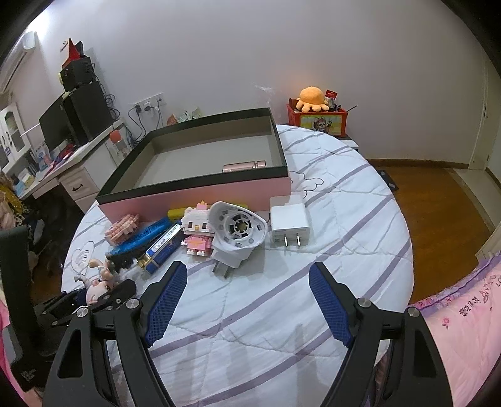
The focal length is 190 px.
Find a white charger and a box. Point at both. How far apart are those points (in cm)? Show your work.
White charger: pixel (287, 211), depth: about 20.3 cm
Box: pixel (174, 168), depth: about 34.1 cm
Difference across the image: about 19.8 cm
Depth difference = 34.1 - 20.3 = 13.8 cm
Total distance = sqrt(difference across the image^2 + depth difference^2) = sqrt(19.8^2 + 13.8^2) = 24.1 cm
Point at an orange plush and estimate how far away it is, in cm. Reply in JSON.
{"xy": [310, 98], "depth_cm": 87.7}
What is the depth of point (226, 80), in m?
0.959
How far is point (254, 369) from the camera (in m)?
0.115
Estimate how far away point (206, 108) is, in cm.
108.4
